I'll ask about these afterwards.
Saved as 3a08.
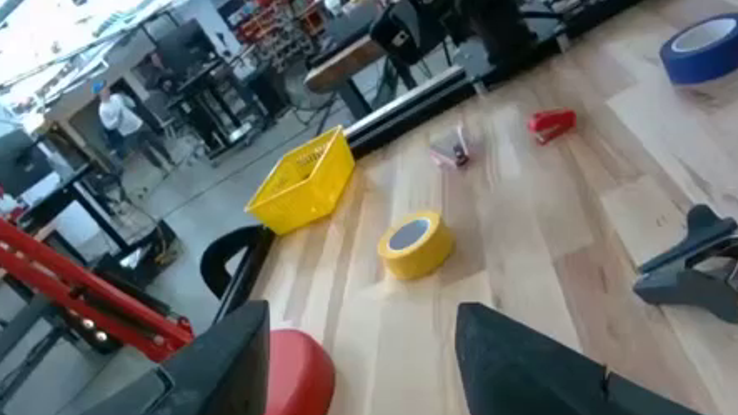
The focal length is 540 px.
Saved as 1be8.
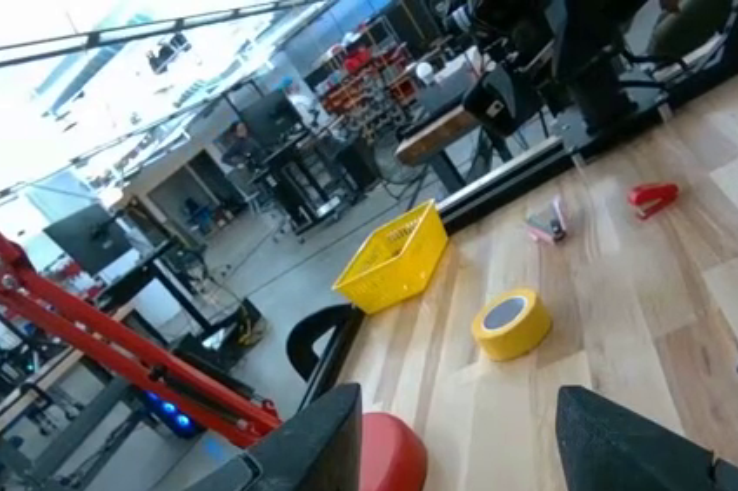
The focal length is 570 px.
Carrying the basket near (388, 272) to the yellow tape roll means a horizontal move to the right in the frame.
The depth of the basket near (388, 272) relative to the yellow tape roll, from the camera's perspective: farther.
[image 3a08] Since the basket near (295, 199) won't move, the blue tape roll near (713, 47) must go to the left in the image to meet it.
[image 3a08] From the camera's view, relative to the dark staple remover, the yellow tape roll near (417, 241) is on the left.
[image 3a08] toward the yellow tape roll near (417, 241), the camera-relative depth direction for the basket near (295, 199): closer
